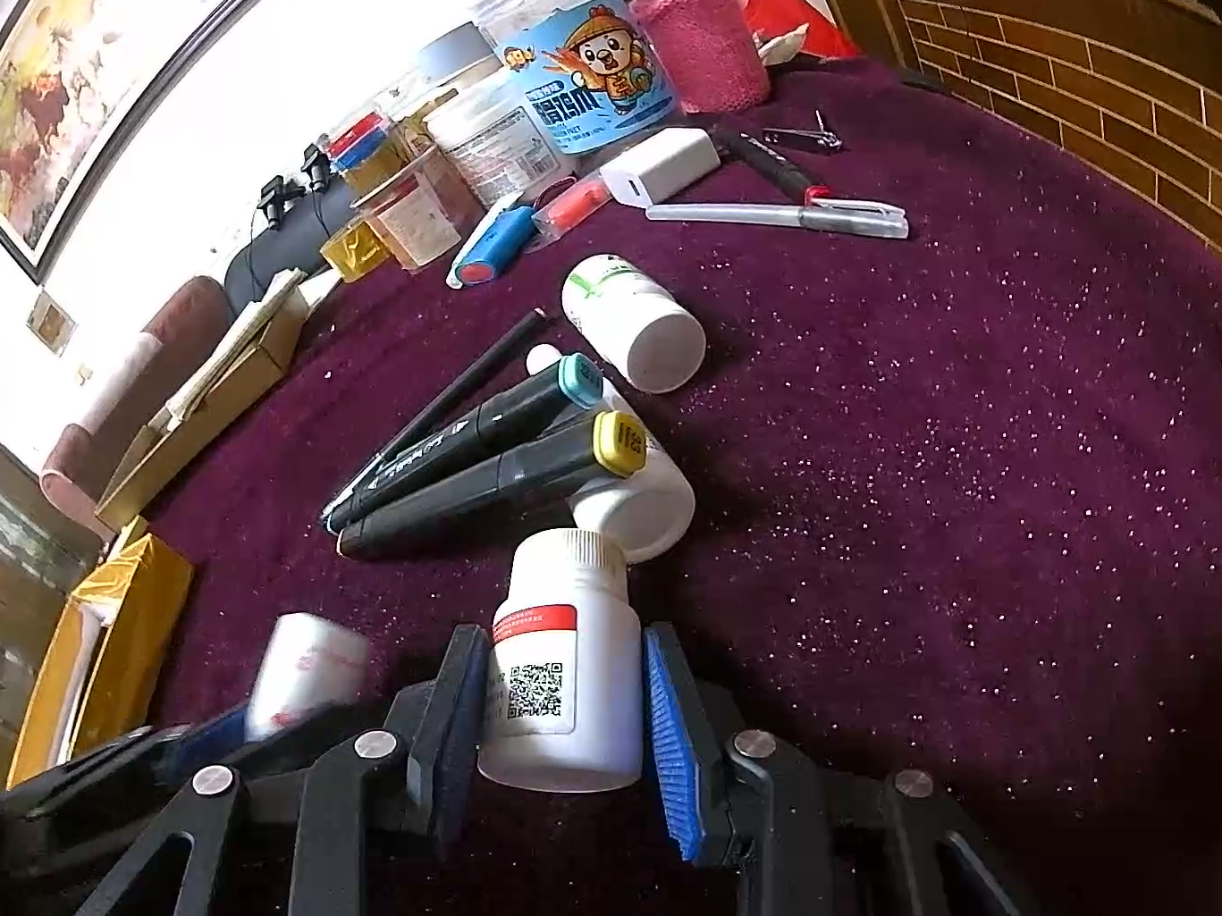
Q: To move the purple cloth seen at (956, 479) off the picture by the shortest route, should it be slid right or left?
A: right
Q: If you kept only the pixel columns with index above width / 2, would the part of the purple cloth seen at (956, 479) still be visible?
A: yes
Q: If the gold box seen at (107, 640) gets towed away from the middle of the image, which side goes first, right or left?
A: left
